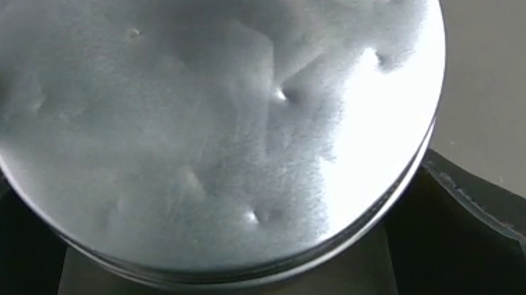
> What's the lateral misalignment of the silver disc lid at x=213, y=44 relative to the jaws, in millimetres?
left by 2
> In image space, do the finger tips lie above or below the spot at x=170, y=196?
above
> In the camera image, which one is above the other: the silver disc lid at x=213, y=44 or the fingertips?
the silver disc lid at x=213, y=44
